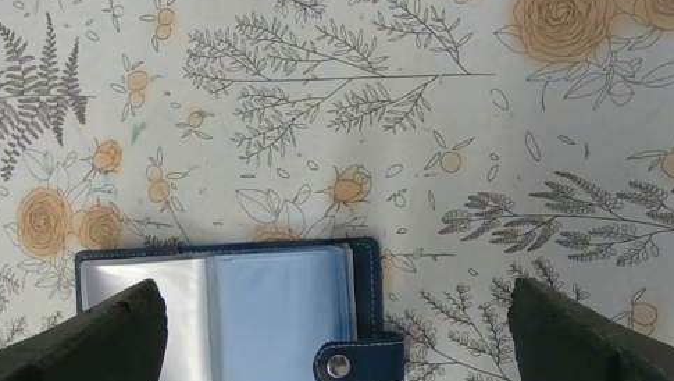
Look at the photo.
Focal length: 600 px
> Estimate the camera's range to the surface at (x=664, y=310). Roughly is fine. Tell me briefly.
About 0.23 m from the camera.
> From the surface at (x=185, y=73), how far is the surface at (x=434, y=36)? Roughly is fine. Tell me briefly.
It's about 0.13 m.
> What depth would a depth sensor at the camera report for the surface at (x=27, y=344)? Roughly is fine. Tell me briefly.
Somewhere near 0.10 m.
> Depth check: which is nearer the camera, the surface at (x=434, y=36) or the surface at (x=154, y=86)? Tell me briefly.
The closer one is the surface at (x=434, y=36).
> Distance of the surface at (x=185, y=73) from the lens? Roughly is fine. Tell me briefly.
0.31 m, roughly.
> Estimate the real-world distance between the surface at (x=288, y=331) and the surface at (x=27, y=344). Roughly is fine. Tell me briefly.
Around 0.18 m.
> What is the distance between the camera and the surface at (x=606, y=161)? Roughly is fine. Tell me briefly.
0.24 m.
